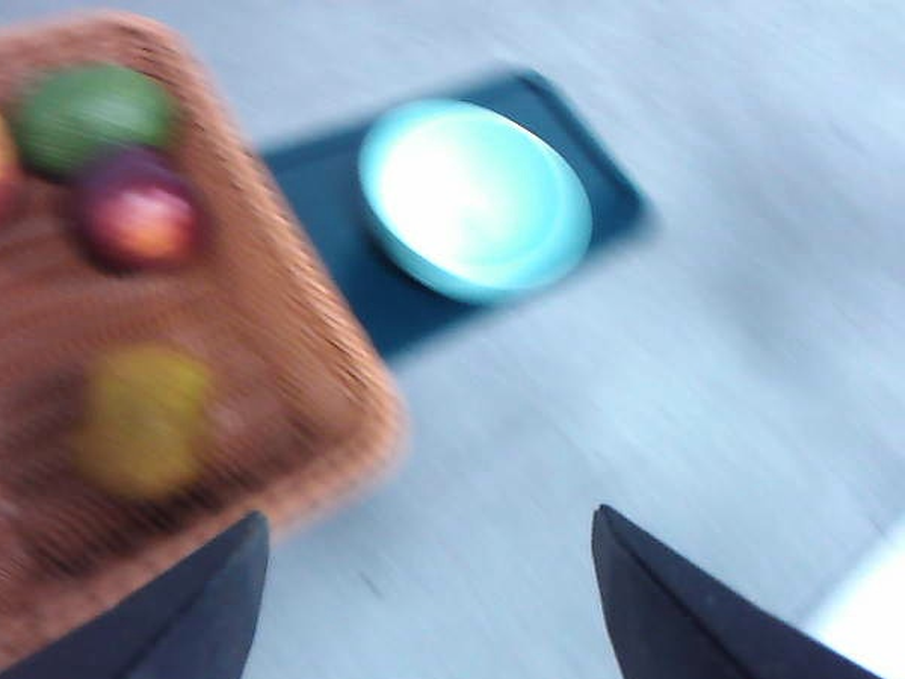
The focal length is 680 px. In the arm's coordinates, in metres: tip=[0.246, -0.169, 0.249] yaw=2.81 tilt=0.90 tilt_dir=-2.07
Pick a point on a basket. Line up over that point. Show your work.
Basket: at (44, 551)
Spot straight below the gripper: (335, 674)
Gap right in the image ≈ -0.130 m
Gap up in the image ≈ 0.046 m
Image right, in the arm's axes = (cos(yaw), sin(yaw)) = (cos(2.81), sin(2.81)) = (-0.946, 0.326)
Image up, in the arm's axes = (-sin(yaw), cos(yaw)) = (-0.326, -0.946)
Move = gap right × image right + gap up × image up = -0.130 × (-0.946, 0.326) + 0.046 × (-0.326, -0.946) = (0.108, -0.086) m
New position = tip + move = (0.246, -0.169) + (0.108, -0.086) = (0.354, -0.255) m
Length of the move = √(0.108² + (-0.086)²) = 0.138 m
Lined up to begin with (within 0.02 m)? 0.138 ≥ 0.02, so no
